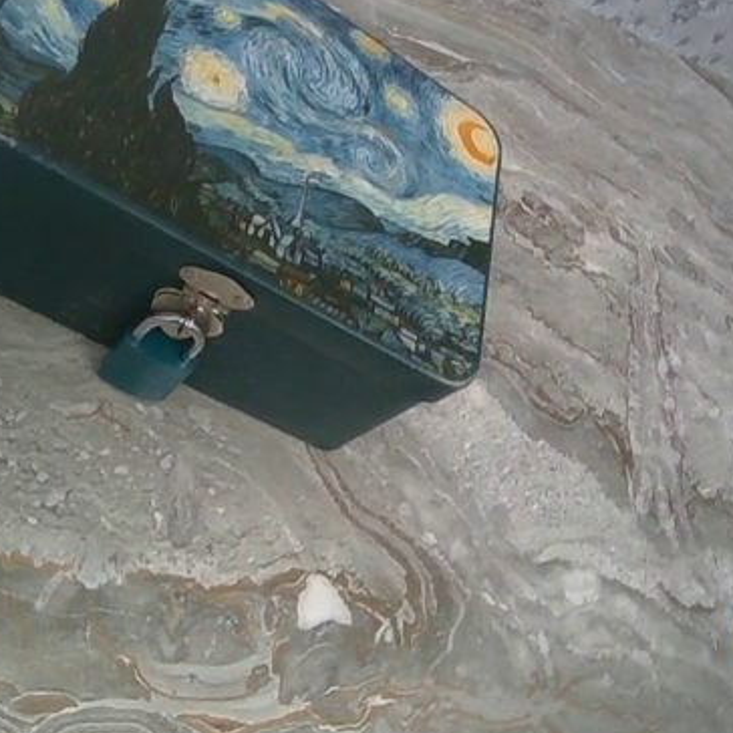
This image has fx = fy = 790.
Prompt: Suppose the image is a map with north at the top. Is the small white chip @ (323, 601) north of the tiny blue padlock @ (148, 357)?
Response: no

Prompt: In a swap of the tiny blue padlock @ (148, 357) and the small white chip @ (323, 601), is the small white chip @ (323, 601)'s trip across the image toward the left or right?
Response: left

Prompt: If a gripper meant to grasp the leftmost of the tiny blue padlock @ (148, 357) or the small white chip @ (323, 601) in the image slipped onto the other one, which did it end up grasping?
Response: the small white chip

Prompt: Turning the picture 90 degrees clockwise into portrait, which half would hold the starry-night box @ (254, 111), the top or bottom?
Response: top

